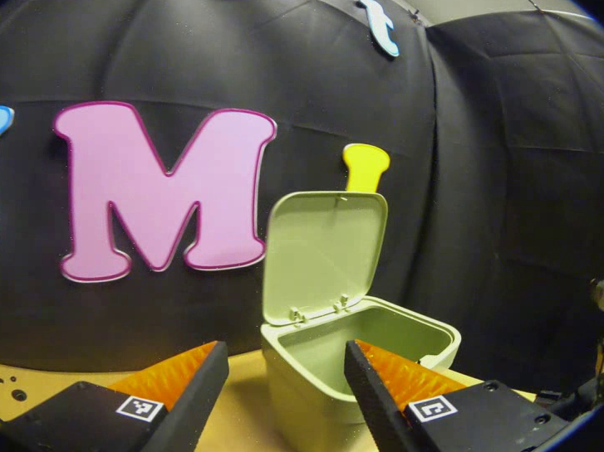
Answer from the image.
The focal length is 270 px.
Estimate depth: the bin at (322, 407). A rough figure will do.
Around 21 centimeters

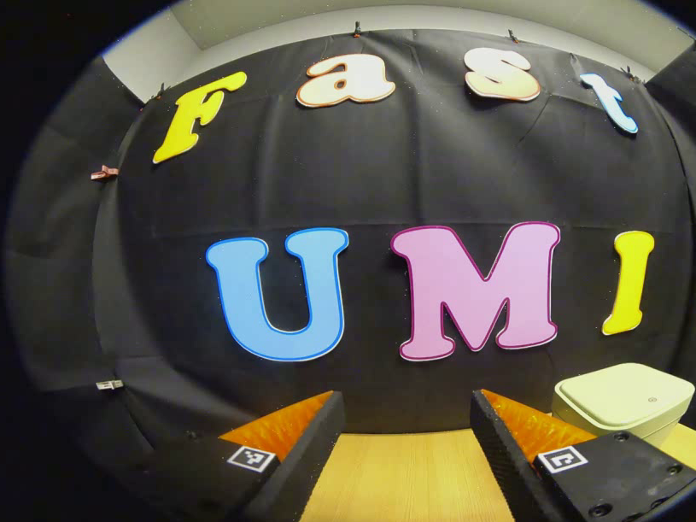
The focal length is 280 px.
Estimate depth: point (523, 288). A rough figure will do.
Around 47 centimeters

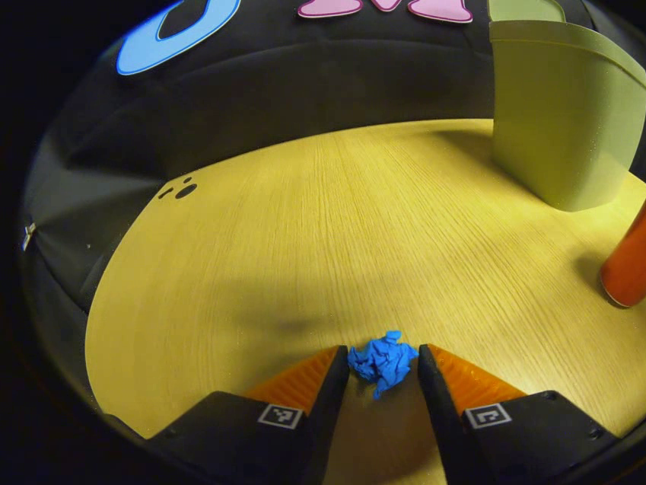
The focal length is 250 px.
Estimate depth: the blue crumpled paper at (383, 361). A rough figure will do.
Around 13 centimeters

